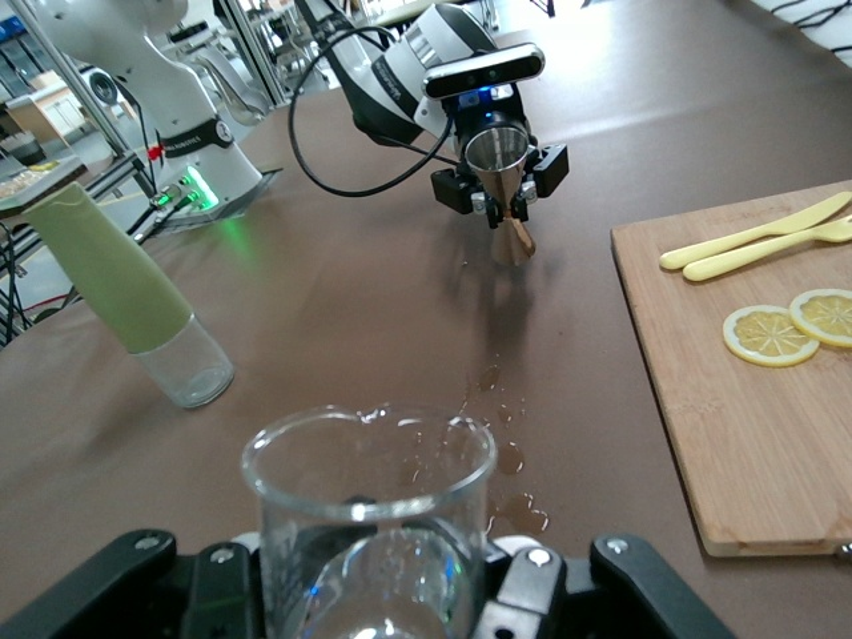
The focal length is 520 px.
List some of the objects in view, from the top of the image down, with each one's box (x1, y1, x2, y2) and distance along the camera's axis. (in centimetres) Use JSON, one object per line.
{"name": "wooden cutting board", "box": [612, 180, 852, 556], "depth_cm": 29.7}
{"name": "yellow knife", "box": [659, 192, 852, 270], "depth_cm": 43.1}
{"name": "lemon slice", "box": [789, 289, 852, 347], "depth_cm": 35.1}
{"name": "lemon slice", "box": [723, 305, 820, 367], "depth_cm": 35.9}

